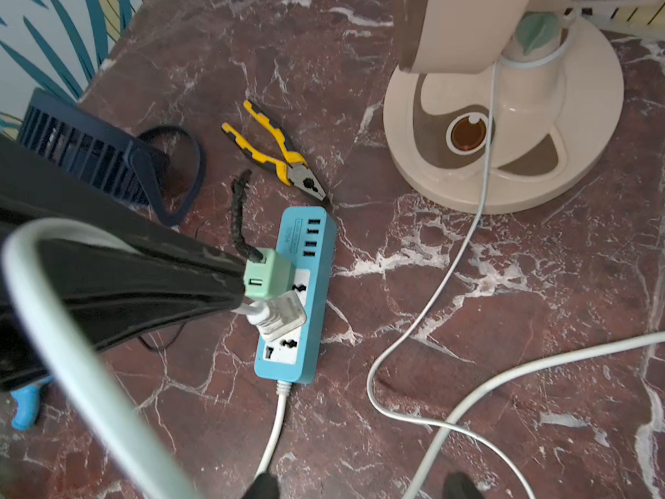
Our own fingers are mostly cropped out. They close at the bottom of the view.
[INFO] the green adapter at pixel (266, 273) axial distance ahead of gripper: 21.8 cm
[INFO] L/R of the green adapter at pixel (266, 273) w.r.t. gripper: left
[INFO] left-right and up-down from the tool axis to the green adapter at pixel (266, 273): left: 8.0 cm, down: 4.5 cm
